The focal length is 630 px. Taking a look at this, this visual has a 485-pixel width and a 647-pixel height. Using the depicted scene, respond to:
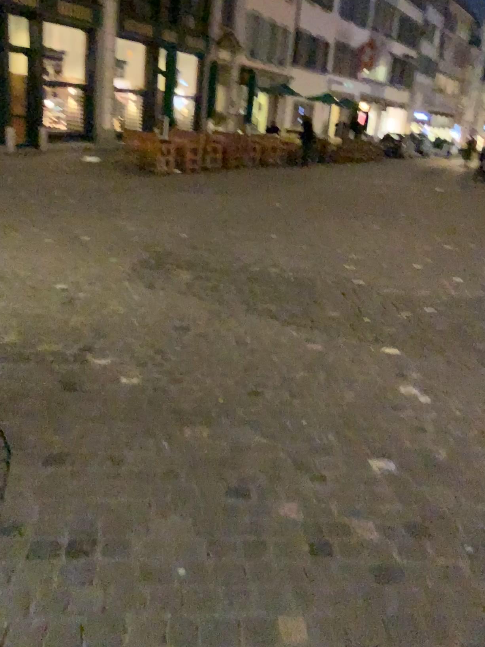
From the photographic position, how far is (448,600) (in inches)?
69.8

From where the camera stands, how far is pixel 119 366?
324 centimetres

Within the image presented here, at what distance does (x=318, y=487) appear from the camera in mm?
2266

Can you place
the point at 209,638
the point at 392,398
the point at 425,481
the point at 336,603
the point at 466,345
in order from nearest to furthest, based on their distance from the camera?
the point at 209,638 < the point at 336,603 < the point at 425,481 < the point at 392,398 < the point at 466,345

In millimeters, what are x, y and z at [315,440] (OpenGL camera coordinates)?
(304, -485, -2605)

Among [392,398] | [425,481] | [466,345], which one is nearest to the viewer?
[425,481]

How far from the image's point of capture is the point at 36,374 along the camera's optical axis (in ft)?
10.1

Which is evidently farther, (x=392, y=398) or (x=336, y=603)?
(x=392, y=398)

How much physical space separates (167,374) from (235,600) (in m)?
1.58

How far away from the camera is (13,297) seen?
14.1 feet

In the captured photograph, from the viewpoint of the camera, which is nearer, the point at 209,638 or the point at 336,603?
the point at 209,638

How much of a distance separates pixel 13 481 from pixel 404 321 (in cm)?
288

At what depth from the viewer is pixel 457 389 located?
10.5 ft

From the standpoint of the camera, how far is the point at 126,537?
193 cm

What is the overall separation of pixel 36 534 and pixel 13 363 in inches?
57.3

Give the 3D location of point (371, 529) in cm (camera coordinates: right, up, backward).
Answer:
(43, -68, -206)

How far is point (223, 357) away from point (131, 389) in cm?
64

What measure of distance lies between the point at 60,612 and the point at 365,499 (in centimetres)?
109

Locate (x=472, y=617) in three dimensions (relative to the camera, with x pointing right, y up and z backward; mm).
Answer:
(634, -811, -1714)

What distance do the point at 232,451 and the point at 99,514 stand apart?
0.62 meters

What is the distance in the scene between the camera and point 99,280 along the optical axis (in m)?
4.90

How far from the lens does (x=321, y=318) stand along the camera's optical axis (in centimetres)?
423
